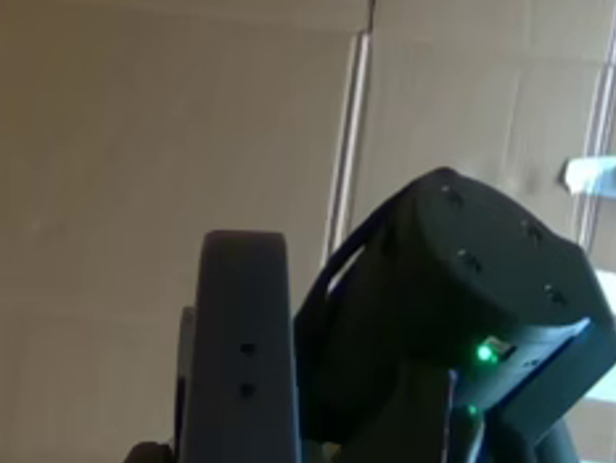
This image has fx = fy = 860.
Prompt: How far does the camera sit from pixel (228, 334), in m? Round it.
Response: 0.09

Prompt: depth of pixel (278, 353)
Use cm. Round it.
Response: 9

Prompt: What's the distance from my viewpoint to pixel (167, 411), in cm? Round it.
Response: 109

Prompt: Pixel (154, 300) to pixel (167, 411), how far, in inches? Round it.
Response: 6

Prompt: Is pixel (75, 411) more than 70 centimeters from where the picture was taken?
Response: yes

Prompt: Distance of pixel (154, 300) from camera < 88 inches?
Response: yes

